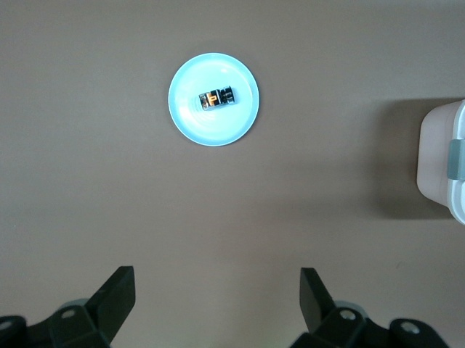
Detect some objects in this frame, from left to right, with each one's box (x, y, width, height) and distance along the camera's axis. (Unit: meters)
1. light blue plate: [168, 53, 91, 93], 0.591 m
2. white plastic container: [417, 100, 48, 124], 0.502 m

